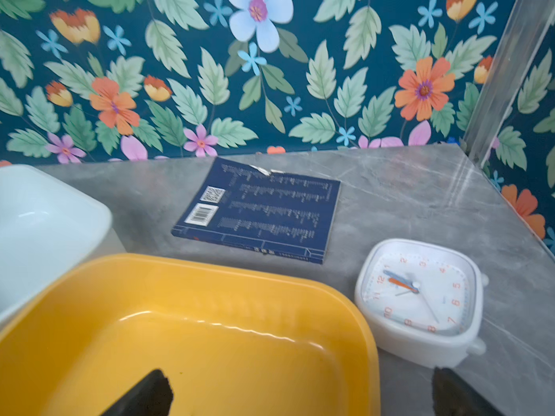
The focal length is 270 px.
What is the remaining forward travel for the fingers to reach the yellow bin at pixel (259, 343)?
about 10.1 centimetres
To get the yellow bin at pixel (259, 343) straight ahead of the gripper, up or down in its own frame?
down
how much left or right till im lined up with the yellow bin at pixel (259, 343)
left by 3.2 centimetres
